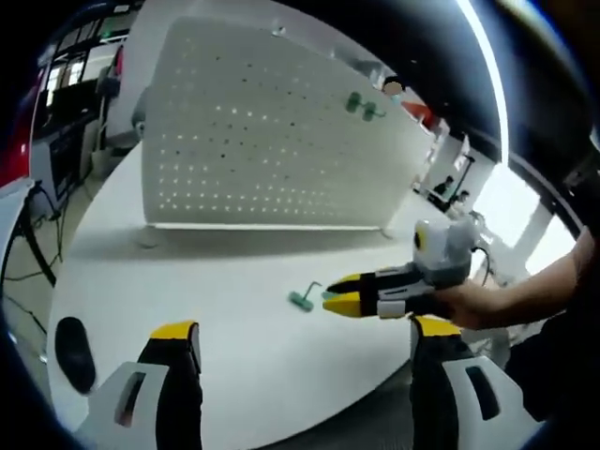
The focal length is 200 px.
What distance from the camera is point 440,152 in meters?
4.194

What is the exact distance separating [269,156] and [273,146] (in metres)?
0.018

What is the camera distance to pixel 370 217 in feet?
1.963

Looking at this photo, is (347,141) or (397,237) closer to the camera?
(347,141)

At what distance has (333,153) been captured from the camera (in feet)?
1.256

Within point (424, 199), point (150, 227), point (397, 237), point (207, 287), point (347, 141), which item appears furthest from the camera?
point (424, 199)

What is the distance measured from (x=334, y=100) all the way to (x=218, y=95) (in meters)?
0.200

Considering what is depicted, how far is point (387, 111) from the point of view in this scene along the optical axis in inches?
14.20

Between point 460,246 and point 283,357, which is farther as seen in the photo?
point 283,357

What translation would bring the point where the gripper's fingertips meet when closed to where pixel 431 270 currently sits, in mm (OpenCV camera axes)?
(138, -7, 51)

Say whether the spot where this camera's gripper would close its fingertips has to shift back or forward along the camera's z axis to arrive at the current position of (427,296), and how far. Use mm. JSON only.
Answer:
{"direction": "forward", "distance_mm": 55}

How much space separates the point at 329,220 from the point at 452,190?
224.4 centimetres

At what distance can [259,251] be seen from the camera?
37.6cm

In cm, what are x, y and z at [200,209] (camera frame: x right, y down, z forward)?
(-19.2, -3.7, 33.5)

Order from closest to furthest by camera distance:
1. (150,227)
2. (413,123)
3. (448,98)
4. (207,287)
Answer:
(207,287), (150,227), (413,123), (448,98)

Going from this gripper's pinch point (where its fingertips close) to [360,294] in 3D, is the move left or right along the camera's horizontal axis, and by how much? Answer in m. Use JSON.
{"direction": "right", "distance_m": 0.069}

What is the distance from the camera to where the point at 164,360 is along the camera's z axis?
0.054m

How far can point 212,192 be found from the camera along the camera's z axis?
325mm

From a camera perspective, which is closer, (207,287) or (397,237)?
(207,287)

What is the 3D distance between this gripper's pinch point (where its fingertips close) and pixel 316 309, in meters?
0.207

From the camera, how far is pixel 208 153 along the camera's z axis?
0.277 metres

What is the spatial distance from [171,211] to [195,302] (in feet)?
0.575

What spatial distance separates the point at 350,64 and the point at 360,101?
3.079 meters

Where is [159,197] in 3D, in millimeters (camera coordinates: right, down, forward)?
(-250, -56, 278)

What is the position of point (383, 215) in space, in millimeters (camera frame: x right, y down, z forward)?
(269, -48, 627)

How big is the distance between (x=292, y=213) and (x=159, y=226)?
0.286 meters

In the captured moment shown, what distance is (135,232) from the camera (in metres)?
0.278
